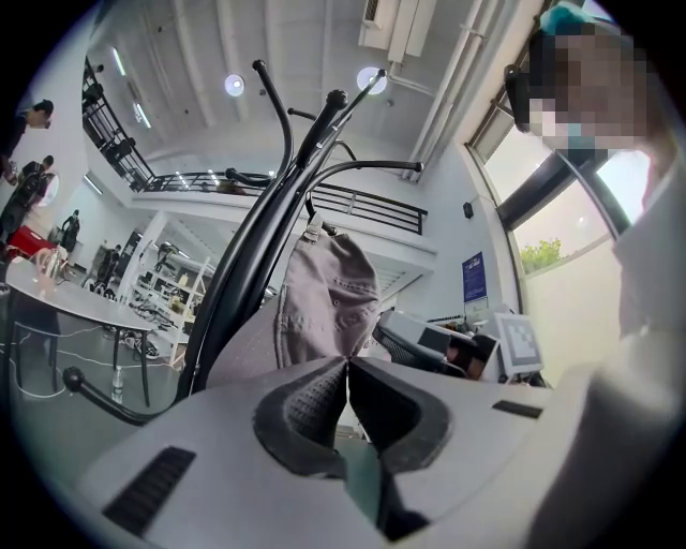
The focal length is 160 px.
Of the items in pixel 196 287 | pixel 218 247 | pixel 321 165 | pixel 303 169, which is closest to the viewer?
pixel 303 169

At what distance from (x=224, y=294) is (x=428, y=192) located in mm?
3728

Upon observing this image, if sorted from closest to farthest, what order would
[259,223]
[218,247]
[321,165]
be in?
[259,223] < [321,165] < [218,247]

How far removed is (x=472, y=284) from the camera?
139.0 centimetres

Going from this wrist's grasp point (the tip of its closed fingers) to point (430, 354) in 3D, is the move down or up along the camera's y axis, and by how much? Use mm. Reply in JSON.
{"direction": "down", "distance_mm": 25}

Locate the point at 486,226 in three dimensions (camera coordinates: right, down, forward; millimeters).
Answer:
(1432, -504, 1312)

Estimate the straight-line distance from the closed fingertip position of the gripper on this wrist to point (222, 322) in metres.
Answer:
0.131

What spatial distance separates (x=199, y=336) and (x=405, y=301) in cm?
318.8

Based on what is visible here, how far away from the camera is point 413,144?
2941 mm

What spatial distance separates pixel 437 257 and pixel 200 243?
5.492 meters

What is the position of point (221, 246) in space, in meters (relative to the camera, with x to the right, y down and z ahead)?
(-3.159, -0.765, 3.506)

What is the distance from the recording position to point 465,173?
5.613 feet

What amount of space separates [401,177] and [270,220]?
412.1 centimetres

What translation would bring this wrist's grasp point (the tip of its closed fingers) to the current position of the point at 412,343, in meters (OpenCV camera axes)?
(0.062, 0.018, 0.047)

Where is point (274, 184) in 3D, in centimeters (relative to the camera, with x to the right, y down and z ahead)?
(-9.5, -12.2, 19.1)

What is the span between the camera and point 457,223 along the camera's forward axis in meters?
1.838

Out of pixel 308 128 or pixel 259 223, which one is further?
pixel 308 128

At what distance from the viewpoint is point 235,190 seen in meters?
2.741

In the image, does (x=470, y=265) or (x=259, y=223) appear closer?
(x=259, y=223)

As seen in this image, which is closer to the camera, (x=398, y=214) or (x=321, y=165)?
(x=321, y=165)

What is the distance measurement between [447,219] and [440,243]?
0.385 metres

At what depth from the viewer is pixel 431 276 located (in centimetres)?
228.5

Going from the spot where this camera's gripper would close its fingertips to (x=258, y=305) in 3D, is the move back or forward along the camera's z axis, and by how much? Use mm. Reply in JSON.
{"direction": "forward", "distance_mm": 49}

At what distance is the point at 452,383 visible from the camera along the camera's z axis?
60 millimetres

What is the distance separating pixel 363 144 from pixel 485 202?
3170 mm

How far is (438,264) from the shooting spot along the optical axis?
83.99 inches

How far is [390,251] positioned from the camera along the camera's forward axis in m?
2.313
